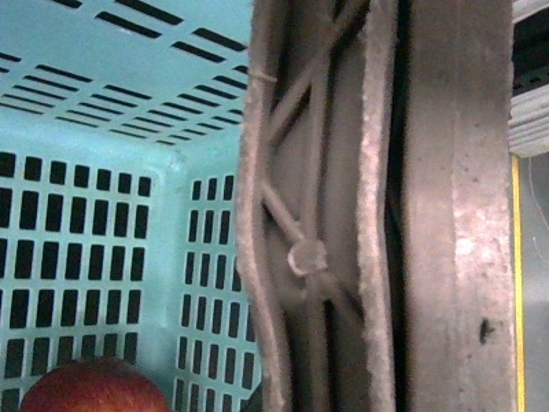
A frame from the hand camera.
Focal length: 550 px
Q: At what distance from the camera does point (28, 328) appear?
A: 30.2 cm or so.
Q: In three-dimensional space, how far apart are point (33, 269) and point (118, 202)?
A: approx 6.0 cm
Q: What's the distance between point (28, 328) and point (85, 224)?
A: Roughly 6.4 cm in a straight line.
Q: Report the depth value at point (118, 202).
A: Around 33.6 cm.
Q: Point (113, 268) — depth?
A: Depth: 33.3 cm.
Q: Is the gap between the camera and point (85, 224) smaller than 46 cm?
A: Yes
